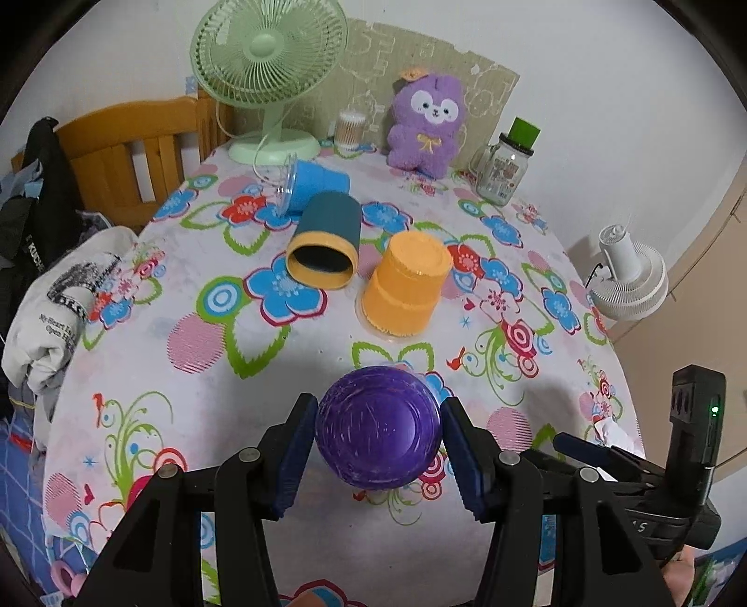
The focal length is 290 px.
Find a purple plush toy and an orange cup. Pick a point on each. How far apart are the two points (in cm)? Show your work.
Purple plush toy: pixel (429, 108), depth ≈ 40.2 cm
Orange cup: pixel (403, 289), depth ≈ 21.8 cm
Difference across the image ≈ 36.9 cm
Depth difference = 40.2 - 21.8 = 18.4 cm
Total distance = √(difference across the image² + depth difference²) = √(36.9² + 18.4²) = 41.2 cm
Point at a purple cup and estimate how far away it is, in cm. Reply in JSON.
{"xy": [369, 454], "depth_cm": 9.7}
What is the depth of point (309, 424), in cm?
10.3
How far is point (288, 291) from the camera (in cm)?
26.5
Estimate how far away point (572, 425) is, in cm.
25.0
